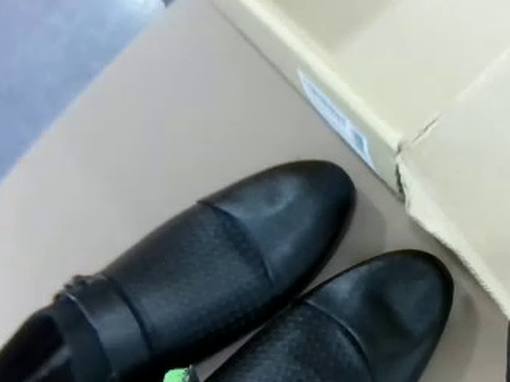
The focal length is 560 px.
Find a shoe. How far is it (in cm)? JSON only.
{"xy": [227, 264], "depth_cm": 30.6}
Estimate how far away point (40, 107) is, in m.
1.608
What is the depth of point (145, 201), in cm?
38.4
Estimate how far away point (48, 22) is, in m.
1.664
